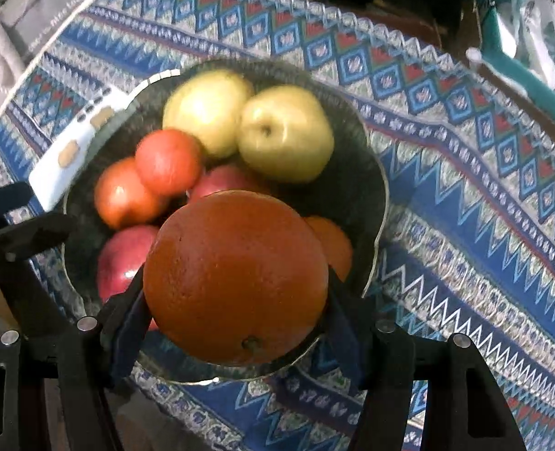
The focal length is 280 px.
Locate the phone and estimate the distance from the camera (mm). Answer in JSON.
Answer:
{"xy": [75, 149], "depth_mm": 242}

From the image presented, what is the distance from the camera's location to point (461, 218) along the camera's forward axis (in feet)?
0.598

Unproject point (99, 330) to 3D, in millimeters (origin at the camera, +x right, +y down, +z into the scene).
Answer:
(-51, 33, 67)

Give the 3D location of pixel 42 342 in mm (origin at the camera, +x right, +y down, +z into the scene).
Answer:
(-69, 39, 59)

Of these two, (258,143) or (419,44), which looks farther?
(419,44)

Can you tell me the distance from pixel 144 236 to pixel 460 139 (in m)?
0.241

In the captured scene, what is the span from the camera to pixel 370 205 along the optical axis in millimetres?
160

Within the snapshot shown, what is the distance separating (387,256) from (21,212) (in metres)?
0.369

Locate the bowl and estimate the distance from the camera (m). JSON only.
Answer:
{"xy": [378, 195], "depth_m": 0.157}

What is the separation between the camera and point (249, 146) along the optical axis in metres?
0.153

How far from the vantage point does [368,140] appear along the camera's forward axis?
165mm

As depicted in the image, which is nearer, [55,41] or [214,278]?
[214,278]

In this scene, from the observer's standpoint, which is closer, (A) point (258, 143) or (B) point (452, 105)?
(A) point (258, 143)

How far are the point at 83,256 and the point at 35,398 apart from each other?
17.7cm

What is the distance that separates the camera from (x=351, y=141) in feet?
0.562

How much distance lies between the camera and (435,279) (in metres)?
0.177

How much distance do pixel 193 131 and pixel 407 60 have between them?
8.17 inches

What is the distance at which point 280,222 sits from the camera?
85mm

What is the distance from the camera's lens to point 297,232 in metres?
0.087
